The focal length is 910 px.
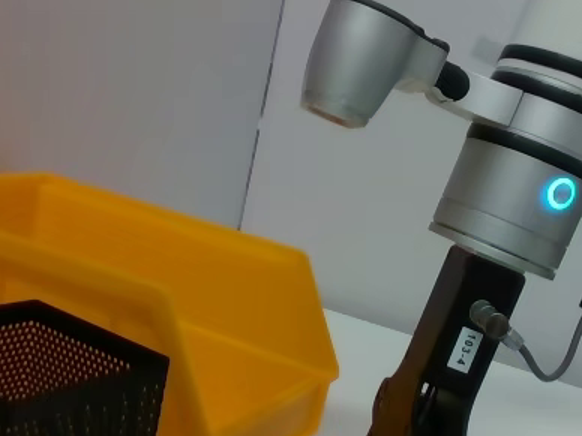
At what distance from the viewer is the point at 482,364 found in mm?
352

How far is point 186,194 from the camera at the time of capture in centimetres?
80.3

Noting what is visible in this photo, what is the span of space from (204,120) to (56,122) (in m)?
0.205

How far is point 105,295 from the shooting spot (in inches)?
15.76

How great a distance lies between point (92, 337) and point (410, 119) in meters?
0.548

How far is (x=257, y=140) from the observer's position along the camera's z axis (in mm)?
907

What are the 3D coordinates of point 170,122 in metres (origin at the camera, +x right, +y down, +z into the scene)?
(-0.096, -0.076, 0.743)

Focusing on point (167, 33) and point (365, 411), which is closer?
point (365, 411)

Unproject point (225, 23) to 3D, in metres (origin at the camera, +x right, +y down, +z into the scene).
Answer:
(-0.054, -0.164, 0.789)

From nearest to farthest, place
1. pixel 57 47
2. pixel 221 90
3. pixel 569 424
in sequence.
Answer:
pixel 57 47 → pixel 569 424 → pixel 221 90

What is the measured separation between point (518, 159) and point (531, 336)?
51.6 centimetres

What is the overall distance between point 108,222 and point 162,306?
0.184 metres

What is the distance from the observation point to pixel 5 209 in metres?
0.549

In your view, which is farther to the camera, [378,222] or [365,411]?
[378,222]

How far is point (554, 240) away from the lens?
349 mm

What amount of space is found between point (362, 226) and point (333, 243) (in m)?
0.034

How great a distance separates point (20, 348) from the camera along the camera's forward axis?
366 millimetres

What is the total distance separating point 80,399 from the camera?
29.8cm

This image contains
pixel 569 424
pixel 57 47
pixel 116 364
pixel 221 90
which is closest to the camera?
pixel 116 364

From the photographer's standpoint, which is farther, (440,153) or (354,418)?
(440,153)

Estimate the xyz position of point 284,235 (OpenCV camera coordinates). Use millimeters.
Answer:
(-7, 18, 908)

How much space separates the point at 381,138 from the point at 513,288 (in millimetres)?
519

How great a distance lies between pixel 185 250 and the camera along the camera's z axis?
0.534 m
